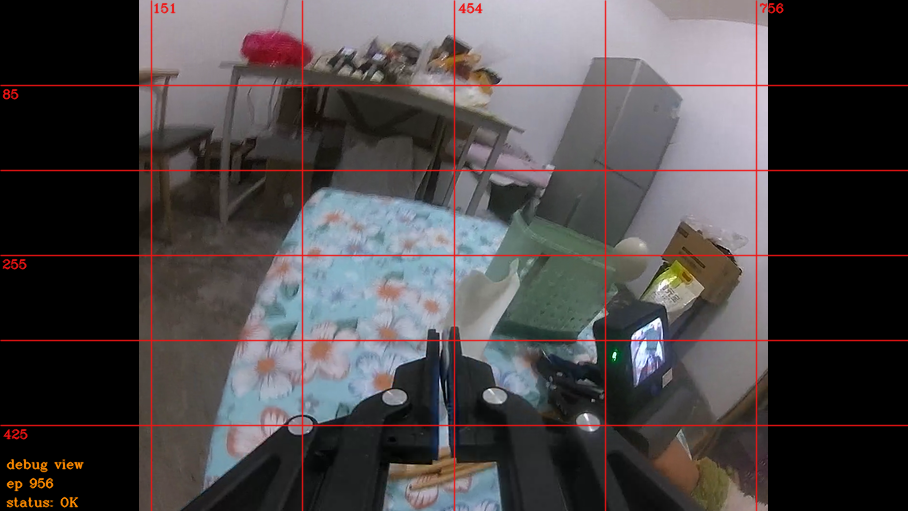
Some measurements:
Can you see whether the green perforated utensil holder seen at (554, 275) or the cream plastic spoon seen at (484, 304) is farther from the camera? green perforated utensil holder
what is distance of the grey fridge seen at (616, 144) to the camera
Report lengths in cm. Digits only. 176
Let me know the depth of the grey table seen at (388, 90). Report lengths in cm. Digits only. 90
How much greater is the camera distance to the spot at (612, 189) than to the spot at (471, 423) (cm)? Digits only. 188
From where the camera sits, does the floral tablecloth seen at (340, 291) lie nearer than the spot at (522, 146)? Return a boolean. True
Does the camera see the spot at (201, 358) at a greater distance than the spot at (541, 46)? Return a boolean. False
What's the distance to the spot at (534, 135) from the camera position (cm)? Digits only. 225
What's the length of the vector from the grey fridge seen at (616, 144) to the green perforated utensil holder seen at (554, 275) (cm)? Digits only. 194
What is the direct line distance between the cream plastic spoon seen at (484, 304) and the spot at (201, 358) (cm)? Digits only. 85
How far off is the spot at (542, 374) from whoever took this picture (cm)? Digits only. 32
